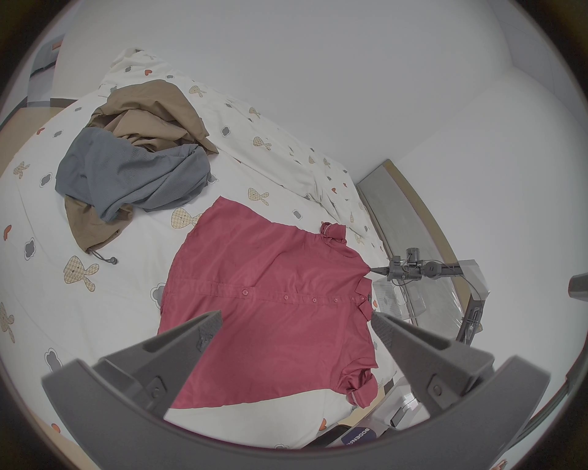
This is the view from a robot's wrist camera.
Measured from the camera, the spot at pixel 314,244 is 0.557 meters away.
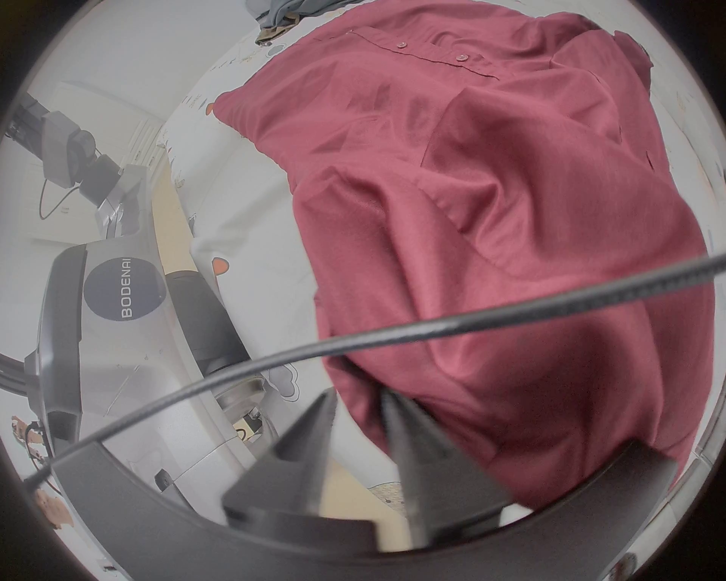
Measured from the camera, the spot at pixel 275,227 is 0.160 meters away.
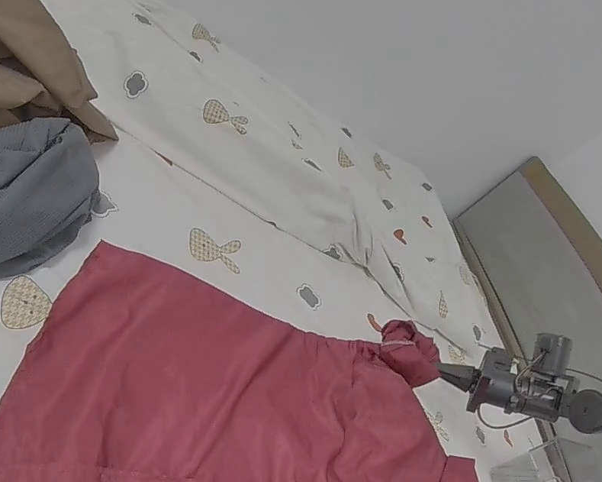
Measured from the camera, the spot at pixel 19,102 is 0.324 meters away.
